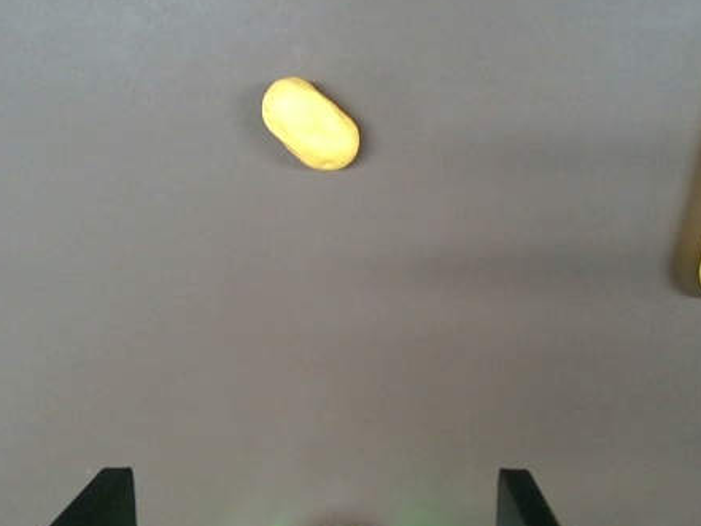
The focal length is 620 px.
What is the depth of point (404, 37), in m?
0.528
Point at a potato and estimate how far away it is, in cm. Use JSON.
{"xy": [312, 126], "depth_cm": 50.0}
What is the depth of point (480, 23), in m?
0.523
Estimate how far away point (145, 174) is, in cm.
56.9
